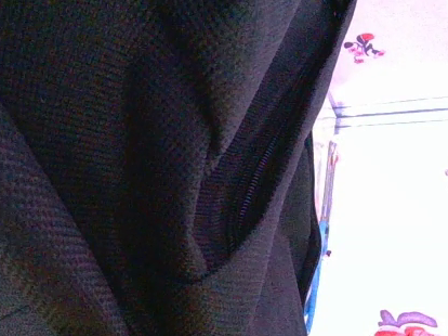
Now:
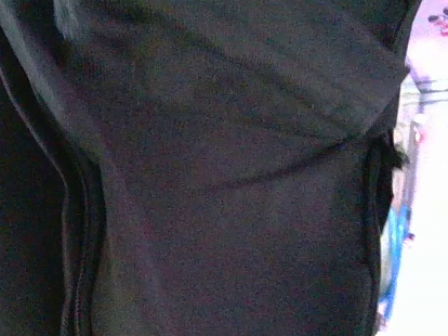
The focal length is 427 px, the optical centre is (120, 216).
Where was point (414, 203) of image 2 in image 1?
[330, 219]
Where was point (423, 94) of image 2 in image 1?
[338, 119]
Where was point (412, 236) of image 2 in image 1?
[329, 253]
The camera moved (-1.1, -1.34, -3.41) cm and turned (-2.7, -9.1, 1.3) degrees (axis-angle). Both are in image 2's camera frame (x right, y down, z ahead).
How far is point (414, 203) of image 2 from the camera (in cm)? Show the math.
In image 1: (330, 219)
Lens distortion: too large to triangulate
Depth ≈ 69.7 cm
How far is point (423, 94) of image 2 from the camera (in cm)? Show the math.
In image 1: (338, 119)
Lens distortion: too large to triangulate
Depth ≈ 69.6 cm
